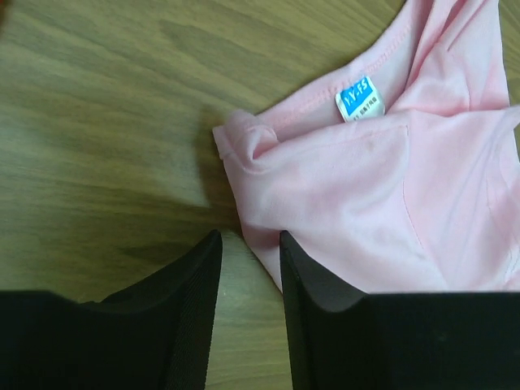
(1) Tell me if the pink cloth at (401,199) is further right than the fingers. Write 1 for yes and 0 for no.
Solution: 1
(2) Distance the end effector must still advance to draw level with the pink cloth?
Solution: About 0.042 meters.
